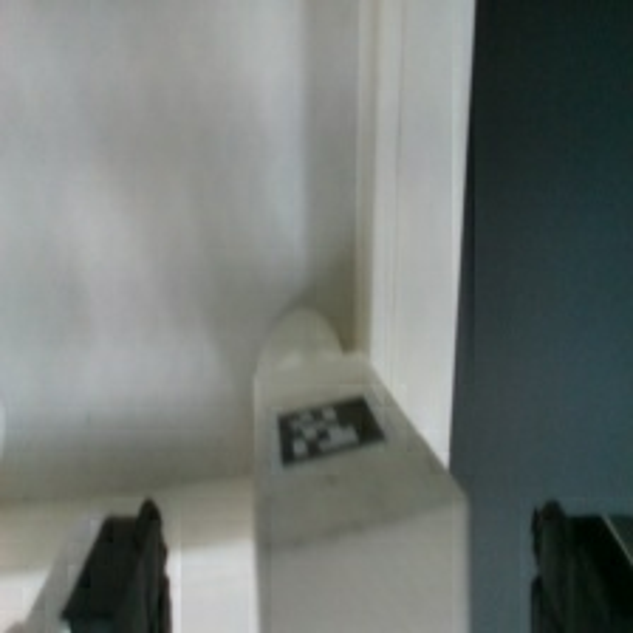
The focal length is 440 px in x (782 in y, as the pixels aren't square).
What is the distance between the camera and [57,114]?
0.451 feet

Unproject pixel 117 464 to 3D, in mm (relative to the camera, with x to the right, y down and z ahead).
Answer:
(-72, 30, 158)

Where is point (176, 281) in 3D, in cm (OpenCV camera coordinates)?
(-4.9, -0.6, 15.1)

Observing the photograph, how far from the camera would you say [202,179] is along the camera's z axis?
0.147m

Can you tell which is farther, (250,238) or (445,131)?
(250,238)

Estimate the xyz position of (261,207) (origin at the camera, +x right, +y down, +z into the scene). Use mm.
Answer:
(-20, -20, 152)

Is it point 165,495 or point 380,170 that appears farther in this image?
point 165,495

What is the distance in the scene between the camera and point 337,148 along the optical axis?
152 millimetres

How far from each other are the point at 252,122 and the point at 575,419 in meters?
0.148

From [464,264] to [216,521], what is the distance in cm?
10.4

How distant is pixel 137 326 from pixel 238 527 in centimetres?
5.1

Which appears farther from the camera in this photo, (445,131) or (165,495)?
(165,495)

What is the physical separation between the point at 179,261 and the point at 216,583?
61 millimetres

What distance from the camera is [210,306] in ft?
0.506

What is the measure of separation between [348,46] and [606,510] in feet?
0.532

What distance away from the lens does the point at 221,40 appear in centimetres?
14.1

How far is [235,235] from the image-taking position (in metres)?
0.152

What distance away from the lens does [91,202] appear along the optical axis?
0.143 metres

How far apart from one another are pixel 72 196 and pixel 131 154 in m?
0.020

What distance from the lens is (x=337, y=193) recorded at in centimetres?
15.5

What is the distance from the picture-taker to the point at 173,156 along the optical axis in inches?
5.69
